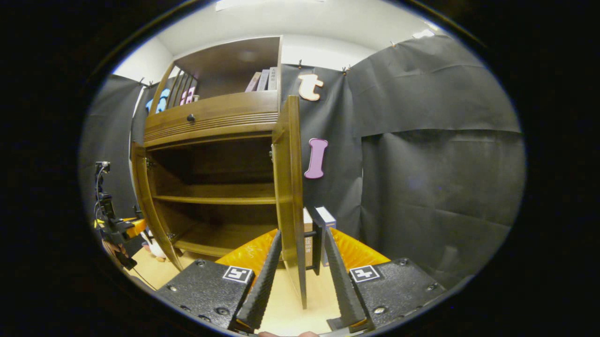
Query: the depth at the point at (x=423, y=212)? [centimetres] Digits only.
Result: 56.7
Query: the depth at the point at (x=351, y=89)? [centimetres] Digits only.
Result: 113.3
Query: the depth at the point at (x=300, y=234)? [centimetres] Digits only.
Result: 17.2
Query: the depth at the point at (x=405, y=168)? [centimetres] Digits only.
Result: 70.2
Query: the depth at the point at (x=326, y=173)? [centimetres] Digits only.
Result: 121.8
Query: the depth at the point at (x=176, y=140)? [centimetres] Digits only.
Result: 36.7
